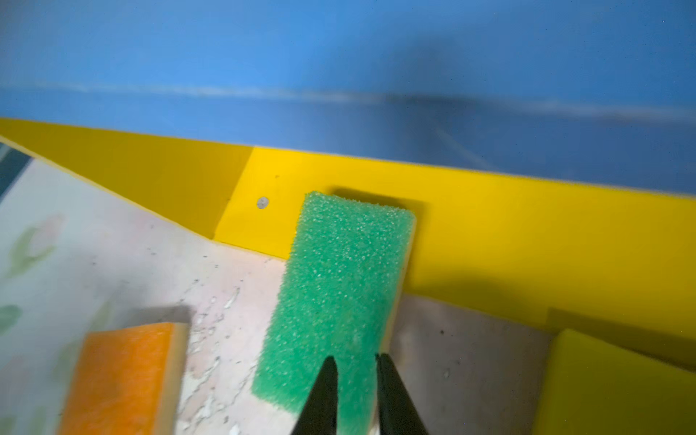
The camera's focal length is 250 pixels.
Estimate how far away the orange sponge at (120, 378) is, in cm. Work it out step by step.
Real span ≈ 7.2 cm
Opposite edges: (72, 378), (181, 378)
Span in pixels = 181 − 72 = 109 px
Distance from the camera = focal length × real span ÷ span in pixels = 250 × 7.2 ÷ 109 = 16.5 cm
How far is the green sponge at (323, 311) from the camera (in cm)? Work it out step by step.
Real span ≈ 5.7 cm
Opposite edges: (278, 301), (386, 325)
Span in pixels = √((386 − 278)² + (325 − 301)²) = 111 px
Distance from the camera = focal length × real span ÷ span in pixels = 250 × 5.7 ÷ 111 = 12.8 cm
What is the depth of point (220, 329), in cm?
17.8
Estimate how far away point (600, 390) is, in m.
0.10
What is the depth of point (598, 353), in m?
0.11
